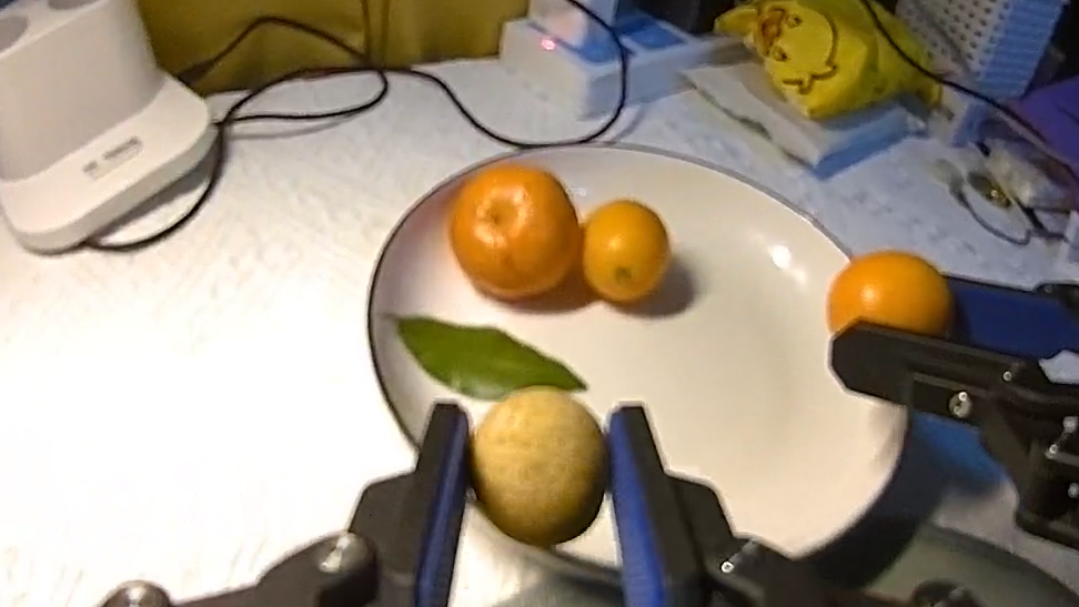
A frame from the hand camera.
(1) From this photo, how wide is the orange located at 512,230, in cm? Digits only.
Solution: 4.2
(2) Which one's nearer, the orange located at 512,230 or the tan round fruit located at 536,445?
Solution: tan round fruit
